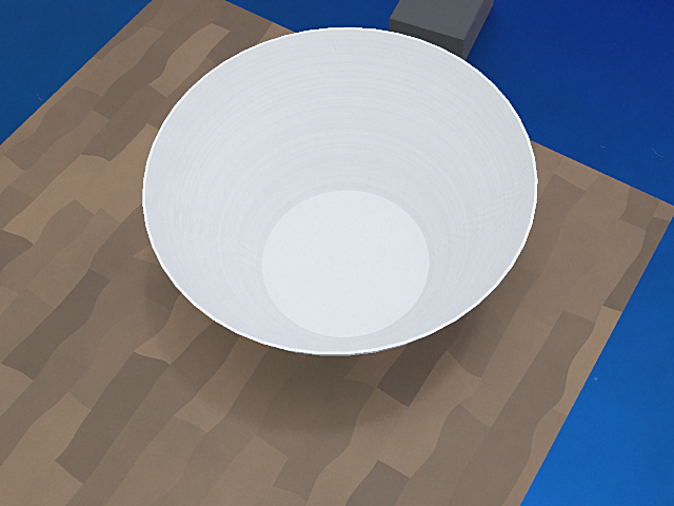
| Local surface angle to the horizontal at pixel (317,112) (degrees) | 62° |
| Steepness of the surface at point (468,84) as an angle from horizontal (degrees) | 71° |
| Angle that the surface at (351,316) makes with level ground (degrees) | 0° |
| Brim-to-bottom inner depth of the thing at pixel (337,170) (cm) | 8.4 cm |
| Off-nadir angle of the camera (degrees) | 29° |
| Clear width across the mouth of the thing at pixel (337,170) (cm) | 17.7 cm |
